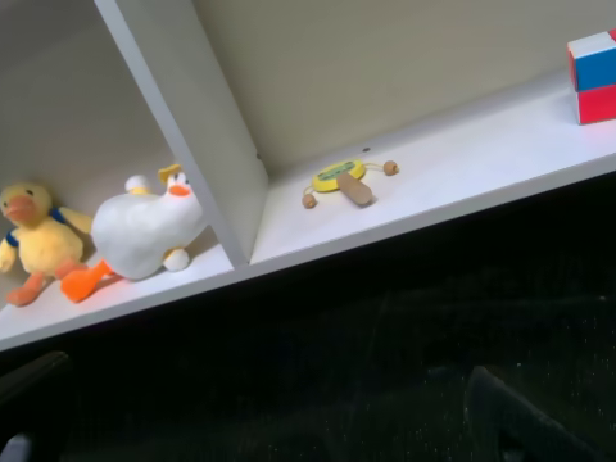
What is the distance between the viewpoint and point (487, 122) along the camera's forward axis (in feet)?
1.294

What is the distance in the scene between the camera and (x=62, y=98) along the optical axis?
1.376ft

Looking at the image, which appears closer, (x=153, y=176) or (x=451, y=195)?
(x=451, y=195)

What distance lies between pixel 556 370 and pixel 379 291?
0.490ft

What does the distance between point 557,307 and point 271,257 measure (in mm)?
203

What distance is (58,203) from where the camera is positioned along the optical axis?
0.471 metres

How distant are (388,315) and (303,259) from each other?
9.1cm

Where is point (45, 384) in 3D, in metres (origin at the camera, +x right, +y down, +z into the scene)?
(-0.054, 0.032, 0.082)

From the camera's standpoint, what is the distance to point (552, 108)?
0.371m

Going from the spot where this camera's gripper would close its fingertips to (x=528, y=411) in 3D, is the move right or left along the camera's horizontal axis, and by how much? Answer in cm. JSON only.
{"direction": "right", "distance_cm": 4.7}

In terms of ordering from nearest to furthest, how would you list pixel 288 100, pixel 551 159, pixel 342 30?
pixel 551 159, pixel 342 30, pixel 288 100

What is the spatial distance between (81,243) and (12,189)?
9.0 centimetres

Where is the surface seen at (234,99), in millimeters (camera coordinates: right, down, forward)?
(-77, -136, 431)

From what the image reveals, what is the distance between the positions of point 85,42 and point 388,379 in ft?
1.349

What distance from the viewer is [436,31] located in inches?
16.78

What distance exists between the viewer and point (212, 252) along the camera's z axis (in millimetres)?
361

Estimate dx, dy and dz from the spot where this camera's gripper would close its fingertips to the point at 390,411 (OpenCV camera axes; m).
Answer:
(0.061, 0.086, 0.176)

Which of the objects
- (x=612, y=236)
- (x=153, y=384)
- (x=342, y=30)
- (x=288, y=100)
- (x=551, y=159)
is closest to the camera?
(x=551, y=159)

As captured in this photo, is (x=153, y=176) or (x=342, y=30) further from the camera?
(x=153, y=176)

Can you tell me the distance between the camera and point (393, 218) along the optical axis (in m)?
0.302

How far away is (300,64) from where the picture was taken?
17.05 inches

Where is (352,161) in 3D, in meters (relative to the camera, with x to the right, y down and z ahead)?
(0.041, -0.067, 0.407)

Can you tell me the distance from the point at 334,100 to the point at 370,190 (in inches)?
6.15

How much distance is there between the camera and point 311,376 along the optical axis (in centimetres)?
32.3

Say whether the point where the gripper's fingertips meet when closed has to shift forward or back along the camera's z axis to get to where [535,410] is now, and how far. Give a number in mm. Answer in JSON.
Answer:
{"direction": "back", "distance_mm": 23}

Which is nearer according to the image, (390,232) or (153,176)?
(390,232)

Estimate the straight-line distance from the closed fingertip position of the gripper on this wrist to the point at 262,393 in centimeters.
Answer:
24.7
